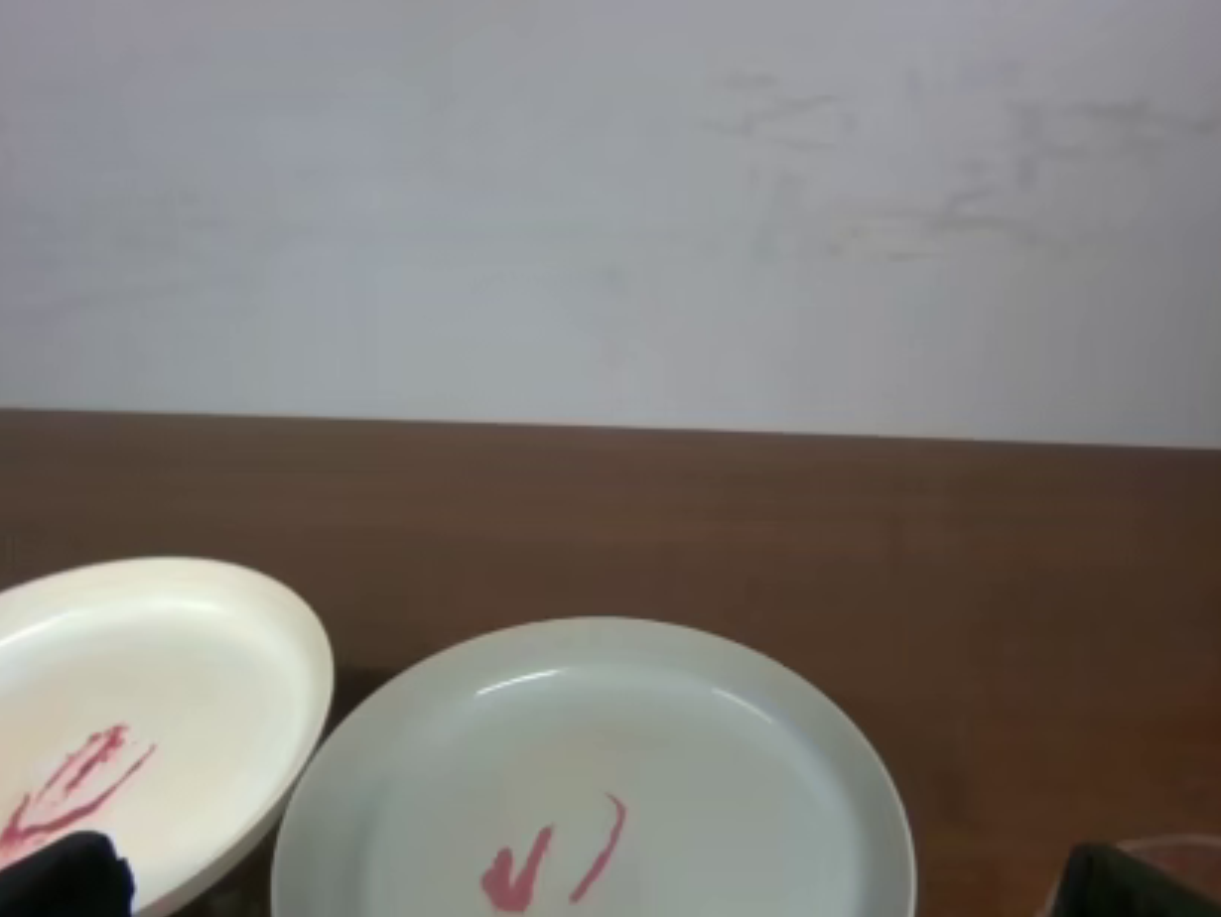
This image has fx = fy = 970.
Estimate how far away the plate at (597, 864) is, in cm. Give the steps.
Actual size ≈ 18.7 cm
Edges: (278, 845), (909, 845)
Apparent size = 909 - 278 = 631 px
Distance = focal length × actual size / apparent size = 970 × 18.7 / 631 = 28.7 cm
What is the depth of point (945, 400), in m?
0.608
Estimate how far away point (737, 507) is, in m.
0.540
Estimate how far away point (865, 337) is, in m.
0.595
